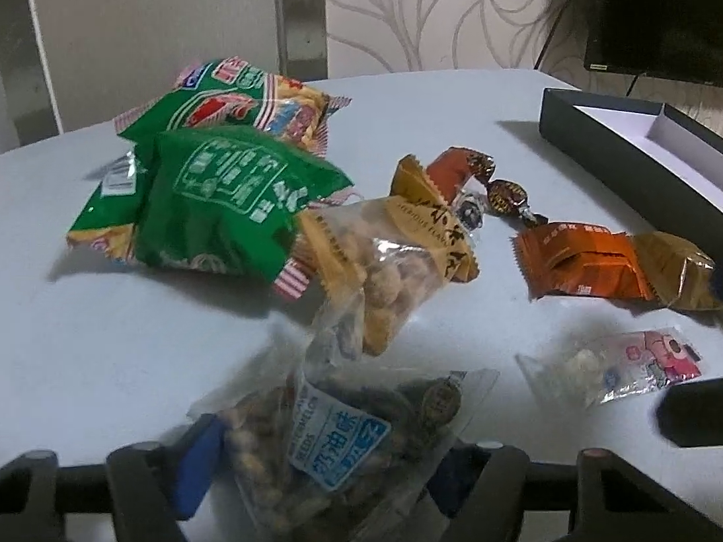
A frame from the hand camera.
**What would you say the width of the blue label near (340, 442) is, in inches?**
0.8 in

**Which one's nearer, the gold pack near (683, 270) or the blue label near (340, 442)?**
The blue label

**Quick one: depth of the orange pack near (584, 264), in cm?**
20.1 cm

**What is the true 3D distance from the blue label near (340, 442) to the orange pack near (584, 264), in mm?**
152 mm

